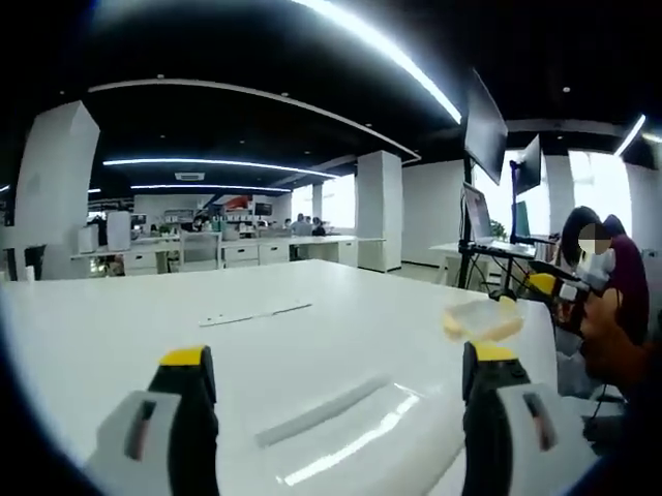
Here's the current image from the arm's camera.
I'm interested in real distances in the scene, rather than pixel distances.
The point at (353, 147) lies at a distance from the point at (446, 326) of about 4.59 meters.
The point at (405, 149) appears at a camera distance of 4.22 meters.
Comparing the point at (441, 177) and the point at (446, 326), the smaller distance from the camera belongs to the point at (446, 326).
When the point at (362, 380) and the point at (158, 198) are compared by camera distance, the farther is the point at (158, 198).
